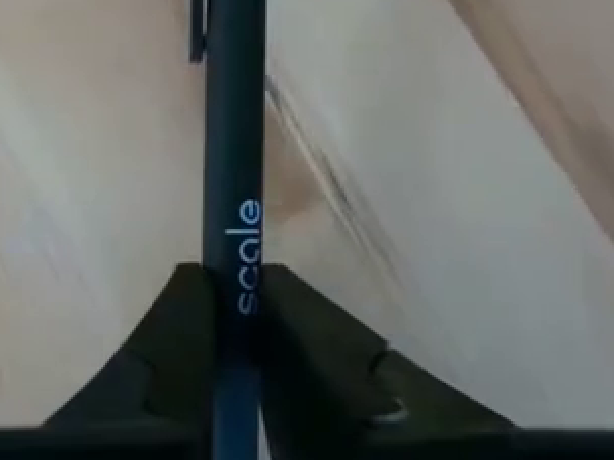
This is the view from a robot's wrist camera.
Operator: What's the depth to the spot at pixel (600, 100)? Use m.
Robot: 0.146 meters
Operator: Is the spot at pixel (31, 19) out past 0.24 meters from the camera? True or false?
Robot: false
Operator: I'm checking: the spot at pixel (485, 386) further than 0.05 meters from the camera? True or false?
Robot: true
Operator: Compute the depth of the spot at pixel (114, 329) in camera coordinates. Use m.
Robot: 0.125 meters
Operator: Camera-to-black pen at (234, 120) range? Use m.
Robot: 0.098 meters
Operator: Along the viewing direction, how far away is the spot at pixel (600, 118)? Use m.
Robot: 0.146 meters
